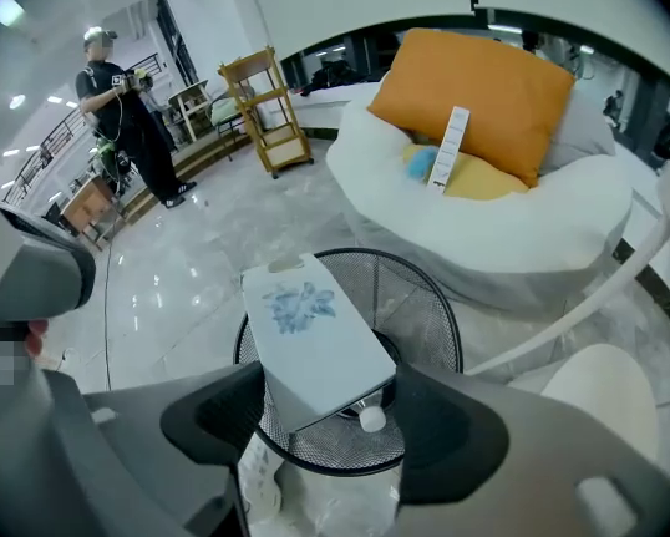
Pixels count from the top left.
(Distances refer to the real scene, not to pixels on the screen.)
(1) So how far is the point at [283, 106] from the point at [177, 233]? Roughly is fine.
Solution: I get 143 cm.
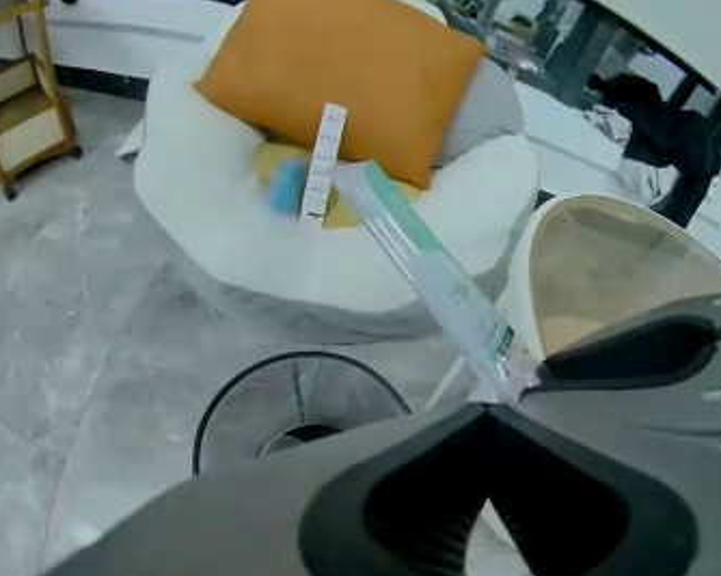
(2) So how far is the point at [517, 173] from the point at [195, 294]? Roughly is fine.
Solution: I get 74 cm.
